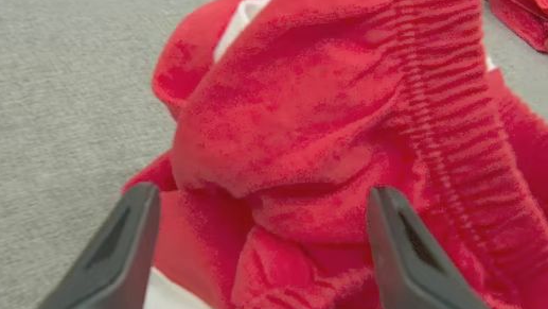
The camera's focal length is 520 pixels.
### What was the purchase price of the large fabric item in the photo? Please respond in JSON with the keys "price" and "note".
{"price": null, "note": "The price cannot be determined from the photo."}

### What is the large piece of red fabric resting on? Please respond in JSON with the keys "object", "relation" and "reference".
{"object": "red fabric", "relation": "on", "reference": "grey surface"}

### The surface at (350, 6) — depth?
Roughly 10.2 cm

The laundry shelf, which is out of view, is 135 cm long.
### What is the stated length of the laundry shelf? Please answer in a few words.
135 cm long

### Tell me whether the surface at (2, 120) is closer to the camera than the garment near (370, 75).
No

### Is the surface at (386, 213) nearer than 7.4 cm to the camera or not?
No

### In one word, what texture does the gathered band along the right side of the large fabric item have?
Ribbed

